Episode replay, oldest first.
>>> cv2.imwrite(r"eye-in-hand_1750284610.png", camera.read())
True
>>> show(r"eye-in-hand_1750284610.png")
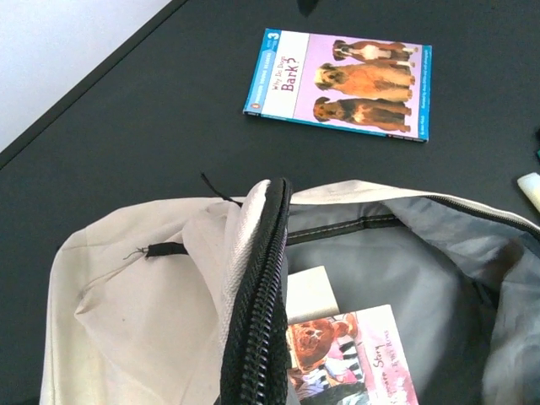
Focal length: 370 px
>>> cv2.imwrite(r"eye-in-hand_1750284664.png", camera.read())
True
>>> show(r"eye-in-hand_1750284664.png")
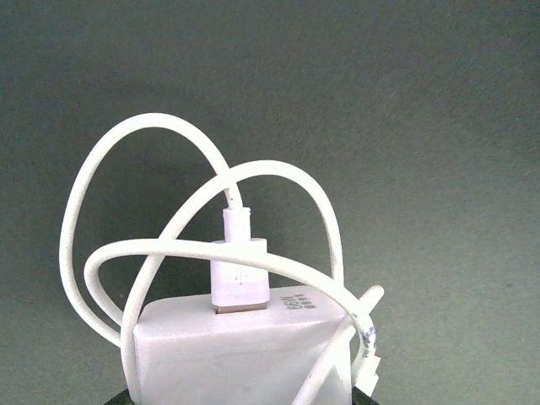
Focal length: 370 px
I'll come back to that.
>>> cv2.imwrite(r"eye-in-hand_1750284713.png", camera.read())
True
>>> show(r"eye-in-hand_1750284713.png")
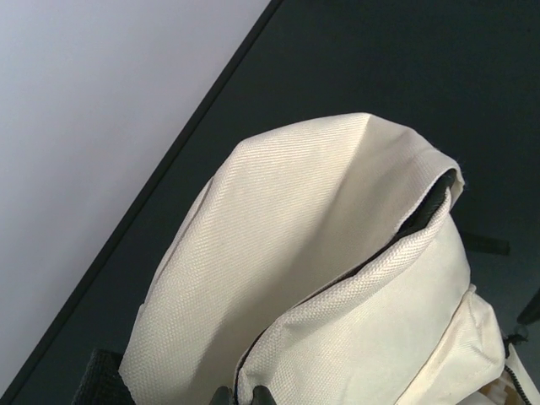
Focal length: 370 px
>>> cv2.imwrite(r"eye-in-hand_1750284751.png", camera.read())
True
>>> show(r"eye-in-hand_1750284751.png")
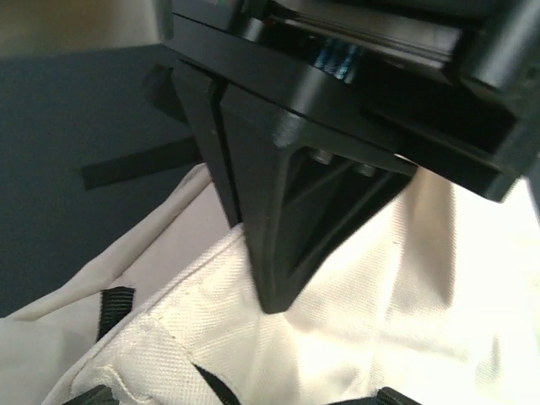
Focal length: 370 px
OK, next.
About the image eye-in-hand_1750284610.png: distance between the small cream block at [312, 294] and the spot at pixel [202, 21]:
17in.
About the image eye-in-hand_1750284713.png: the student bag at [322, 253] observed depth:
7in.
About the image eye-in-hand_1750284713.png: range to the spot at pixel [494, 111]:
18in.
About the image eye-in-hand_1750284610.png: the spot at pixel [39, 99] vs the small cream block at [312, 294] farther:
The spot at pixel [39, 99].
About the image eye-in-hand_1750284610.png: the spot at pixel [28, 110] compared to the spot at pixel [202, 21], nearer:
The spot at pixel [28, 110].
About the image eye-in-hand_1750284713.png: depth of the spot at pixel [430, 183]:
6in.
